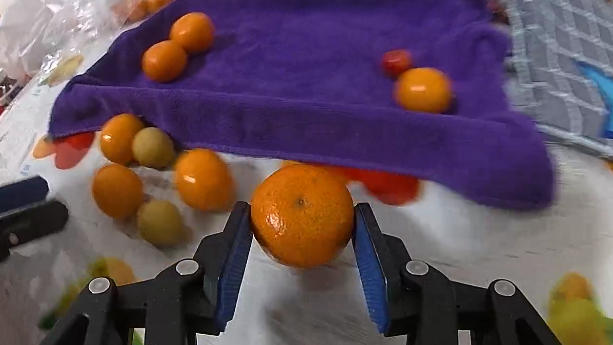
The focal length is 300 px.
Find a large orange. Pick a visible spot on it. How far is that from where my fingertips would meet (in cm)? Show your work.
Where the fingertips would meet: at (303, 216), depth: about 12.9 cm
Large orange: at (302, 216), depth: about 10.2 cm
Ahead = object depth - fingertip depth = 10.2 - 12.9 = -2.7 cm
Right of the fingertips: about 0.0 cm
Down from the fingertips: about -0.8 cm
Total distance = sqrt(ahead^2 + right^2 + down^2) = sqrt((-2.7)^2 + 0.0^2 + (-0.8)^2) = 2.8 cm
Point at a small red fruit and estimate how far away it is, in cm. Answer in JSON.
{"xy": [396, 60], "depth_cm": 20.8}
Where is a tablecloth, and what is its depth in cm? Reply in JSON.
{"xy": [467, 265], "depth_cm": 11.8}
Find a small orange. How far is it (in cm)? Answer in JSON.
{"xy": [423, 90], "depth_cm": 17.0}
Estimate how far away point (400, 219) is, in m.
0.143
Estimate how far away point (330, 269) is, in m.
0.128
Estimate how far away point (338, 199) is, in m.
0.108
